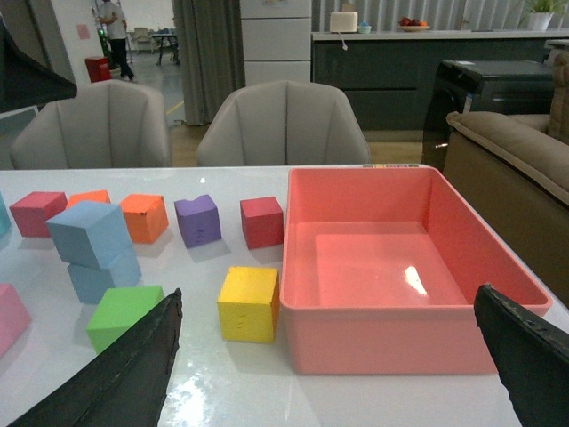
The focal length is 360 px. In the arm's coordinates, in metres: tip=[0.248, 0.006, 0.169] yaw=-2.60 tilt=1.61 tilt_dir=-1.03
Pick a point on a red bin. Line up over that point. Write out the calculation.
Red bin: at (391, 352)
Spot straight below the gripper: below the picture
Offset right in the picture ≈ 0.090 m
Offset up in the picture ≈ 0.167 m
Picture right, in the arm's axes = (cos(yaw), sin(yaw)) = (cos(-2.60), sin(-2.60)) = (-0.857, -0.516)
Picture up, in the arm's axes = (-sin(yaw), cos(yaw)) = (0.516, -0.857)
Move = offset right * picture right + offset up * picture up = 0.090 * (-0.857, -0.516) + 0.167 * (0.516, -0.857) = (0.009, -0.190) m
New position = tip + move = (0.248, 0.006) + (0.009, -0.190) = (0.257, -0.184) m
Distance to move = sqrt(0.009^2 + (-0.190)^2) = 0.190 m
Lined up before the move (within 0.02 m)? 0.190 >= 0.02, so no
